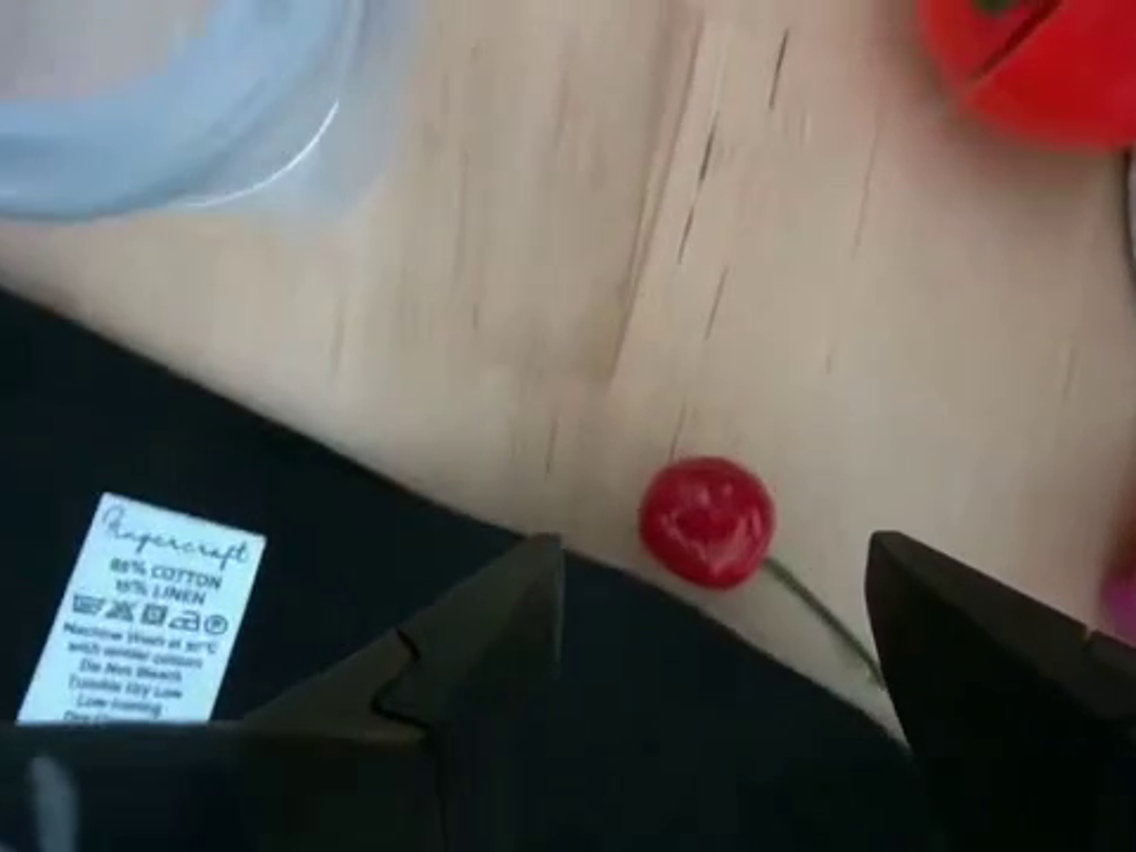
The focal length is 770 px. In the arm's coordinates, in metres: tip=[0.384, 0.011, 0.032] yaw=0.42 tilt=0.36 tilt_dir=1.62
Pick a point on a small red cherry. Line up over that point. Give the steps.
Small red cherry: pixel (708, 521)
Spot straight below the gripper: (695, 538)
Offset right in the image ≈ 0.002 m
Offset up in the image ≈ 0.004 m
Image right, in the arm's axes = (cos(yaw), sin(yaw)) = (cos(0.42), sin(0.42)) = (0.913, 0.408)
Image up, in the arm's axes = (-sin(yaw), cos(yaw)) = (-0.408, 0.913)
Move = offset right × image right + offset up × image up = 0.002 × (0.913, 0.408) + 0.004 × (-0.408, 0.913) = (0.000, 0.004) m
New position = tip + move = (0.384, 0.011) + (0.000, 0.004) = (0.384, 0.015) m
Distance to move = √(0.000² + 0.004²) = 0.004 m
Lined up to begin with (within 0.02 m)? 0.004 < 0.02, so yes
